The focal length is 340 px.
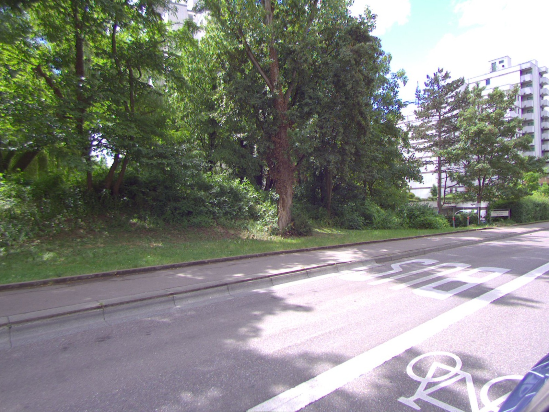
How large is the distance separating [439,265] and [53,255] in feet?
31.3

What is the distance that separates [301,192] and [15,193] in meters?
15.3

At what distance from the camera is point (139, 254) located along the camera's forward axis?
8294mm

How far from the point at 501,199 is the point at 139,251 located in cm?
2823

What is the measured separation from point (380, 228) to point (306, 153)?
709cm

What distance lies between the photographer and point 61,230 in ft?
33.7

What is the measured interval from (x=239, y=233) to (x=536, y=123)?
3464 inches

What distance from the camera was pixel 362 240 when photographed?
39.3ft

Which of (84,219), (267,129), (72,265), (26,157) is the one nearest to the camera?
(72,265)

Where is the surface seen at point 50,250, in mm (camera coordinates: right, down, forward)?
(-6064, 1155, 9077)

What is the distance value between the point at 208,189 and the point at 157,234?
4.66m

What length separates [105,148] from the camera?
38.3ft

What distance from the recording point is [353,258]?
8.47 meters

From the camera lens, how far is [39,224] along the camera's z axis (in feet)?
33.8

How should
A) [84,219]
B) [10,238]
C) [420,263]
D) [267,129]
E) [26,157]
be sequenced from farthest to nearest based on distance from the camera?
[26,157] → [267,129] → [84,219] → [10,238] → [420,263]

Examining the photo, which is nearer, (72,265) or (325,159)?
(72,265)

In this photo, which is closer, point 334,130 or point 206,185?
point 334,130

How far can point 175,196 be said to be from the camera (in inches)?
564

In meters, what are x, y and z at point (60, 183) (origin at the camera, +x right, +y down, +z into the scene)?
(-8.47, -0.87, 13.24)

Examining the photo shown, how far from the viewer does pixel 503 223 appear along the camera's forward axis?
2359cm

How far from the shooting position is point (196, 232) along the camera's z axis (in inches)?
492

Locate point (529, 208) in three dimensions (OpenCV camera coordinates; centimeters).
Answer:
(1881, 17, 2563)

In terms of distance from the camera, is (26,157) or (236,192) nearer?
(236,192)
